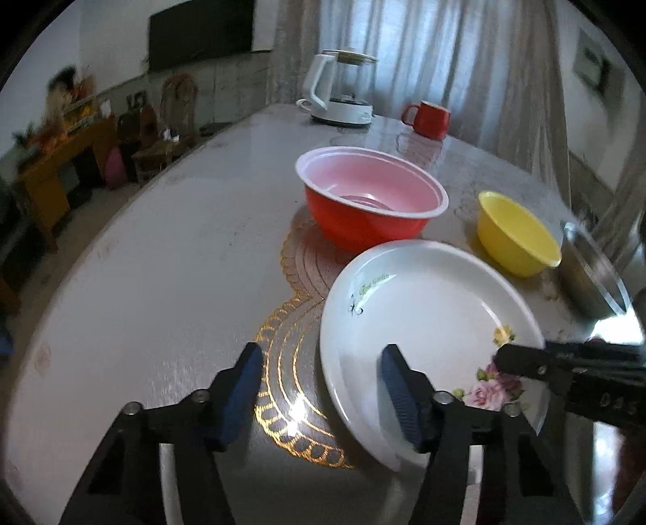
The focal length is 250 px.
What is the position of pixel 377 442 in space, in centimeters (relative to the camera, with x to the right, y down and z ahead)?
(2.3, 6.5, 8.4)

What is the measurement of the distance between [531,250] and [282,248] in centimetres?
28.0

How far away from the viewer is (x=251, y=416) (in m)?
0.107

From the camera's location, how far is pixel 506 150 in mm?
1150

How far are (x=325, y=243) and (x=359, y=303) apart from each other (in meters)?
0.065

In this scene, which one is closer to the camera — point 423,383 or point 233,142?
point 423,383

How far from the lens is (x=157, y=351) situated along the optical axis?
0.395ft

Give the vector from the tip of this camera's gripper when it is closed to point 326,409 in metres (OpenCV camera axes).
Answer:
(0.003, 0.030, -0.016)

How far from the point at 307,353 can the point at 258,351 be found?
0.029m

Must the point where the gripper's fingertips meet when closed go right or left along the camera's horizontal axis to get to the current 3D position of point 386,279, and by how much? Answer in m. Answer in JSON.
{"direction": "right", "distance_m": 0.044}

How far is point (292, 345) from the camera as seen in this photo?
136 millimetres

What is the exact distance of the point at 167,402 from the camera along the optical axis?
0.339 feet

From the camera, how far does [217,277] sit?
0.161 m

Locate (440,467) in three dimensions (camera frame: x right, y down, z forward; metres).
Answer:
(0.030, 0.047, 0.044)

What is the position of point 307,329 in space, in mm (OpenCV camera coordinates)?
(-8, 28, 143)

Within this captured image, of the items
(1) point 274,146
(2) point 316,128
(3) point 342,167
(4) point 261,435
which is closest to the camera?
(4) point 261,435

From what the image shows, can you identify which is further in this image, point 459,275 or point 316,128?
point 316,128

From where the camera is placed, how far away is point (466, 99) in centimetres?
110.6

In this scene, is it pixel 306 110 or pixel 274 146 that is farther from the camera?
pixel 306 110

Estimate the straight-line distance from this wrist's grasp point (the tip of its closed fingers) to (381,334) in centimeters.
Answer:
3.8

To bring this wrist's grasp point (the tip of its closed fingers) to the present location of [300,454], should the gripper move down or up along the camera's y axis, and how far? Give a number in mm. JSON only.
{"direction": "down", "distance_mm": 48}

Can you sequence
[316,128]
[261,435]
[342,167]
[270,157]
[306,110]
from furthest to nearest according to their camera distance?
[306,110] → [316,128] → [270,157] → [342,167] → [261,435]

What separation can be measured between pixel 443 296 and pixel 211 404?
0.155 metres

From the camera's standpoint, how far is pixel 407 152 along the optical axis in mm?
376

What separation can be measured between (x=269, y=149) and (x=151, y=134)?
2151 millimetres

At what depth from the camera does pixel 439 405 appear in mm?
69

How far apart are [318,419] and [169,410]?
0.235 ft
